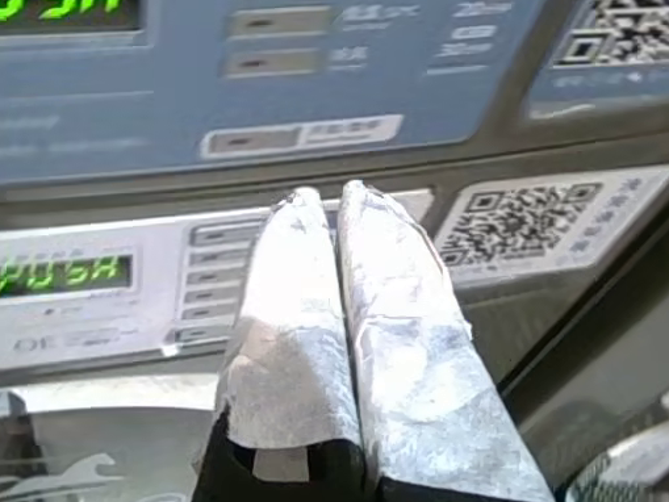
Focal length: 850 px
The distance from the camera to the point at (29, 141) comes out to 9.3 in.
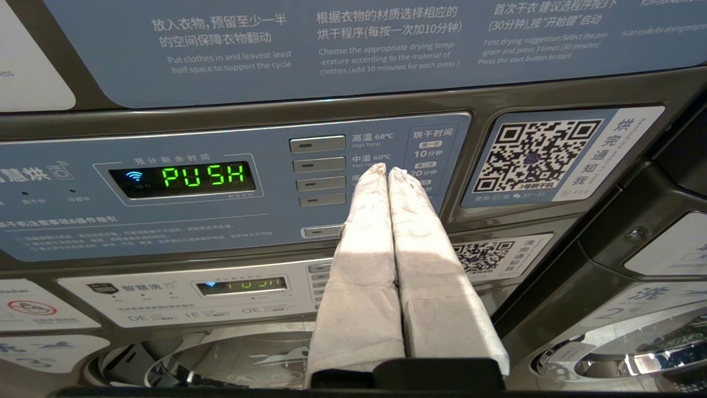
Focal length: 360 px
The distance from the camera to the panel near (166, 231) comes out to 9.0 in.
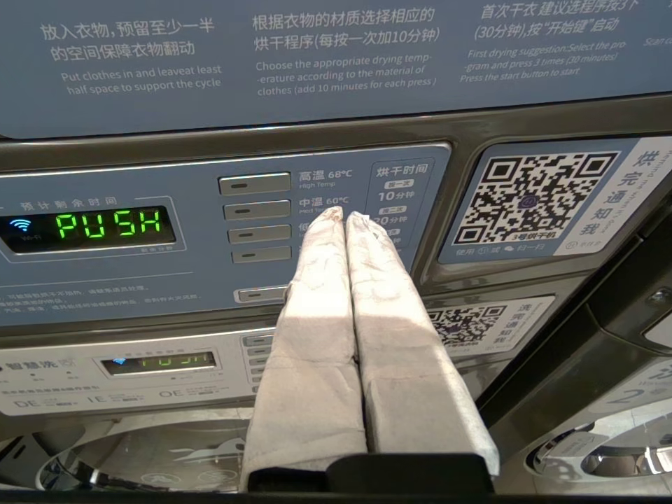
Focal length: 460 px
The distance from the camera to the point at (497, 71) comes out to 6.5 in.
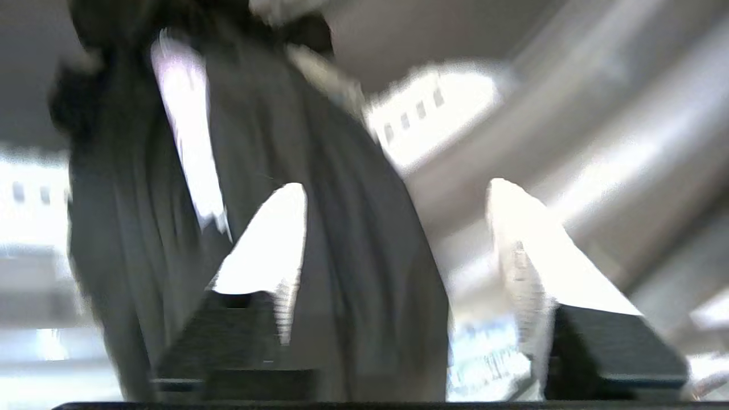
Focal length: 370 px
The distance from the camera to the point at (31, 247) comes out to 6.9 in.
